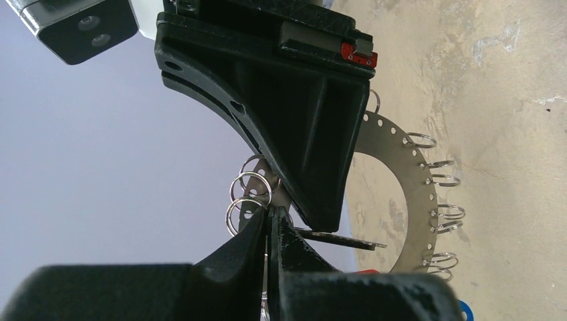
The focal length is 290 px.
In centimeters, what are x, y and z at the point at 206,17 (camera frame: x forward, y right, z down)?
(12.0, -3.4, -6.1)

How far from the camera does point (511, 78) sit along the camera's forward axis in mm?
309

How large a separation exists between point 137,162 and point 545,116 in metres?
0.699

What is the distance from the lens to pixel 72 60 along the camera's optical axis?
0.475ft

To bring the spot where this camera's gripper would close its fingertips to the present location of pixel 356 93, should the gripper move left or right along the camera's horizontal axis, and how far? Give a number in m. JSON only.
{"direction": "right", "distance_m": 0.042}

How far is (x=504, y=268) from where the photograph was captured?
1.085 ft

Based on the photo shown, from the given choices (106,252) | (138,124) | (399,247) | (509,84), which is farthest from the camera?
(138,124)

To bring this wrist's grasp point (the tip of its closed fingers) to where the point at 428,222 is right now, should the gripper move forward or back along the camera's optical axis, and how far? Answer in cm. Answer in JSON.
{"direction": "forward", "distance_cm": 3.7}

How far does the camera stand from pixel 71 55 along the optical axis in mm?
141

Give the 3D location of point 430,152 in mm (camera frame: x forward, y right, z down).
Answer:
(430, 215, -15)

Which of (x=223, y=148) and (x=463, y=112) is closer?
(x=463, y=112)

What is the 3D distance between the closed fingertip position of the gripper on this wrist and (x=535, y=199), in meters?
0.303

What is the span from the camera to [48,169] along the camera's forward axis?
1.956 feet

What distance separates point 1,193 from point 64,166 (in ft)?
0.376

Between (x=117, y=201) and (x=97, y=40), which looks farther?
(x=117, y=201)

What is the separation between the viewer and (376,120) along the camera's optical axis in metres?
0.176

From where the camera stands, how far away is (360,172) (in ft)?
2.095

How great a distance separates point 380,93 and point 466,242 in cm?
30.0

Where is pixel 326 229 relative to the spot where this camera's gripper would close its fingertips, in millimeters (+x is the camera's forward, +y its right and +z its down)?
(4, 28, 11)

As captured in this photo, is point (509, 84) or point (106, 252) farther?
point (106, 252)

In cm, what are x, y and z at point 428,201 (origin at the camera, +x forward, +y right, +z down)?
(18.5, 9.1, 2.5)

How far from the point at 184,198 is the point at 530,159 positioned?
61.3 centimetres

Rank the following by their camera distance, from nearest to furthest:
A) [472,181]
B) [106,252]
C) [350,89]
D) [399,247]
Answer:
1. [350,89]
2. [472,181]
3. [399,247]
4. [106,252]

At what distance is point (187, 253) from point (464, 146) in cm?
56.7

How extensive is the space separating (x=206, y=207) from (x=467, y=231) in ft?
1.684

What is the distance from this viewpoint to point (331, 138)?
146 mm

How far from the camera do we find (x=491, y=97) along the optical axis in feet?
1.091
